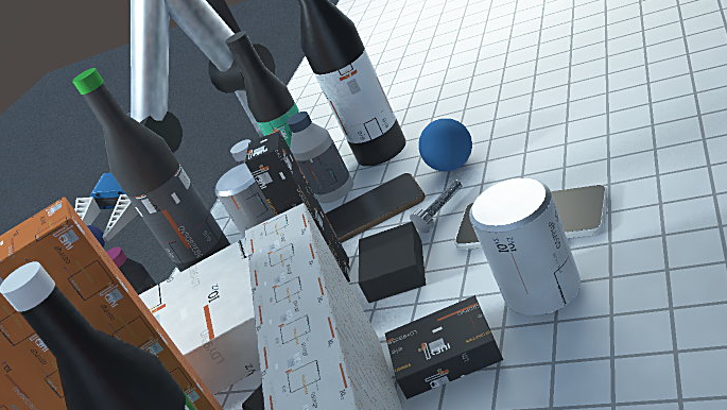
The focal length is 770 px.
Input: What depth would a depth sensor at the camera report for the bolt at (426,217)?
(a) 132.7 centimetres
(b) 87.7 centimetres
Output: b
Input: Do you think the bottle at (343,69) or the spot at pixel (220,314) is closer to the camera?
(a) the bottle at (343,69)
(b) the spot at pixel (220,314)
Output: b
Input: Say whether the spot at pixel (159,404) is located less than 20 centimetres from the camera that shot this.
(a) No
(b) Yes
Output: a
